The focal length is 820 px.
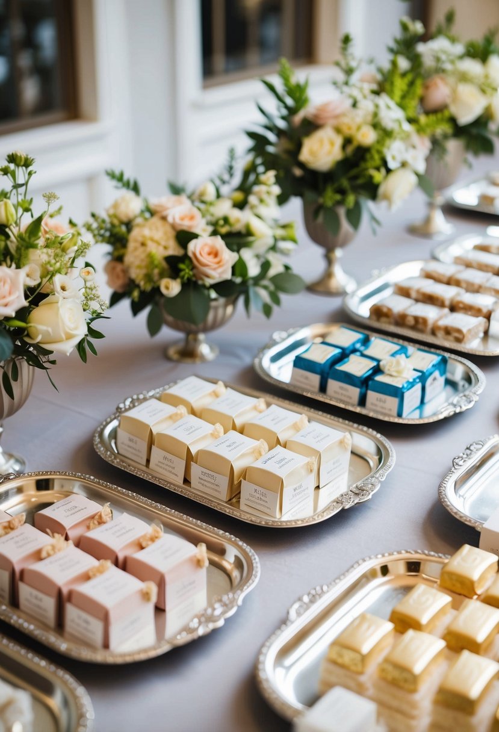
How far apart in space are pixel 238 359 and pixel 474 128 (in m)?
1.08

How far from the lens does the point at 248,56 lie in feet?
12.5

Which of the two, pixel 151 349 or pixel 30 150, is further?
pixel 30 150

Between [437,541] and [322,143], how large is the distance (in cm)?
90

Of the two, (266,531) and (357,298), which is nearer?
(266,531)

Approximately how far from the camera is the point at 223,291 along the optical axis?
4.81ft

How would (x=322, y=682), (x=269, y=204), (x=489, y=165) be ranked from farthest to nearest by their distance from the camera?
(x=489, y=165) > (x=269, y=204) > (x=322, y=682)

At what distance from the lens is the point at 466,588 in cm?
97

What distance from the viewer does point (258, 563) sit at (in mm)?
1017

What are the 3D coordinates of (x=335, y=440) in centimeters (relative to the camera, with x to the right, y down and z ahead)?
(12, 11, 118)

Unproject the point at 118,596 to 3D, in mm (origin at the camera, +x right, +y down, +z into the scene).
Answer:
(-139, 246, 878)

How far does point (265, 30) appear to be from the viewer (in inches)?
150

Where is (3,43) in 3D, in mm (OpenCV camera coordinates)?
(-834, -1093, 2785)

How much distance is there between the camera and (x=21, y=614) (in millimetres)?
937

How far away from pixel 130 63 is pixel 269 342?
1.56 m

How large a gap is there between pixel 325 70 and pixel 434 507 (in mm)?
3044

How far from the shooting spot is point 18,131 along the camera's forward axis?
2.59m

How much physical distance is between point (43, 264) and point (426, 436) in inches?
27.1

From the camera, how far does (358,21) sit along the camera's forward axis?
3.82m

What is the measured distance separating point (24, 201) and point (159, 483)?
16.9 inches

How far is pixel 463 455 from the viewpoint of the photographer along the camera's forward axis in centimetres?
126

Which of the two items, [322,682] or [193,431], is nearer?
[322,682]

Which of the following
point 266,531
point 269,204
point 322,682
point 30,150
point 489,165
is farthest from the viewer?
point 489,165
